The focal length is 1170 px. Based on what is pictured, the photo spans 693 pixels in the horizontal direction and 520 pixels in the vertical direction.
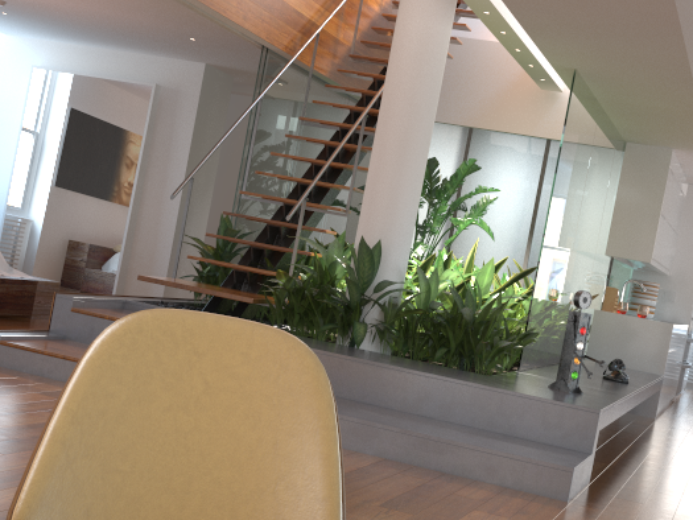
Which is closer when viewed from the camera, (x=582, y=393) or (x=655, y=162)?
(x=582, y=393)

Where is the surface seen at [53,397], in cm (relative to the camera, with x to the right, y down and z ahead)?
(-133, 63, 539)

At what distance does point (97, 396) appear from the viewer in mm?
2055

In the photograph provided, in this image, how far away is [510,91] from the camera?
1086 centimetres

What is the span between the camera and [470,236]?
11.0 meters

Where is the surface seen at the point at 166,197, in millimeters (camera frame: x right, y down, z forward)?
(-1631, -569, 10793)

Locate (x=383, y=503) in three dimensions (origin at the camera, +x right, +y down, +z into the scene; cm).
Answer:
(14, 91, 435)

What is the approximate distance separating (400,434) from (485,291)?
2471mm

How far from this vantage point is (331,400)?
2.13 meters

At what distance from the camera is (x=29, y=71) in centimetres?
1134

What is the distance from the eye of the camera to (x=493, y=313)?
6.44 m

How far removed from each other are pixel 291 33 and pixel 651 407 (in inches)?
168

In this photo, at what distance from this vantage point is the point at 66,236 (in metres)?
11.0

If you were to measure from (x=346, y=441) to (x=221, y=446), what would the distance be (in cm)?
337

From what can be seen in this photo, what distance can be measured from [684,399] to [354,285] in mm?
7247

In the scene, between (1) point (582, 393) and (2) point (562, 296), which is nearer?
(1) point (582, 393)

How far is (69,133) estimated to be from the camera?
11.0m

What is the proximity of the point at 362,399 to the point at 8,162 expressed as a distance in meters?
6.49

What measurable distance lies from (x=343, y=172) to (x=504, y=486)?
3901 millimetres

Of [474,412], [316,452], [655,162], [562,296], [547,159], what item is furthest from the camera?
[547,159]

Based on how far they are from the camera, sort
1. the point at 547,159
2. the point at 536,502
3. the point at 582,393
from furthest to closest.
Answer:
the point at 547,159, the point at 582,393, the point at 536,502

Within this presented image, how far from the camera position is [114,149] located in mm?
10867

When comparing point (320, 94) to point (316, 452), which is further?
point (320, 94)
